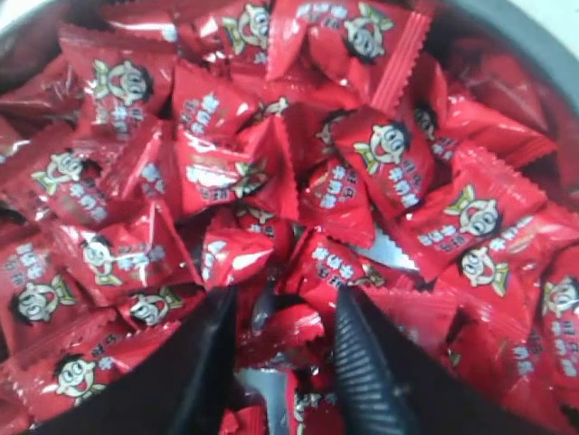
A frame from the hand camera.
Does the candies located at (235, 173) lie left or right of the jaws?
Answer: Left.
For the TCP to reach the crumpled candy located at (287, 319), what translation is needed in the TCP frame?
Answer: Right: 0.000 m, down: 0.006 m, forward: 0.007 m.
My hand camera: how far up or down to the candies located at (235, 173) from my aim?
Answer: Up: 0.036 m.
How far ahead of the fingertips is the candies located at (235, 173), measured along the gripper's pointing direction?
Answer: 0.016 m.
